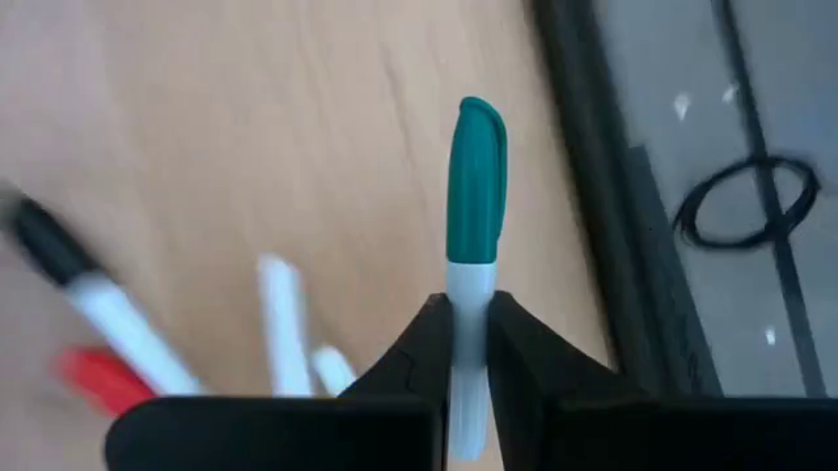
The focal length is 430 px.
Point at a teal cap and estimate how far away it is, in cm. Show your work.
Position in the image: (478, 148)
Opposite edges: (474, 263), (480, 100)
Apparent size = sqrt((480 - 474)^2 + (263 - 100)^2) = 163 px
Actual size ≈ 3.6 cm
Depth = focal length * actual size / apparent size = 430 * 3.6 / 163 = 9.5 cm
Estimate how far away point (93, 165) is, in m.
0.14
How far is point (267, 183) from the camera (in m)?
0.16
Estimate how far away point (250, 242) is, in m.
0.15
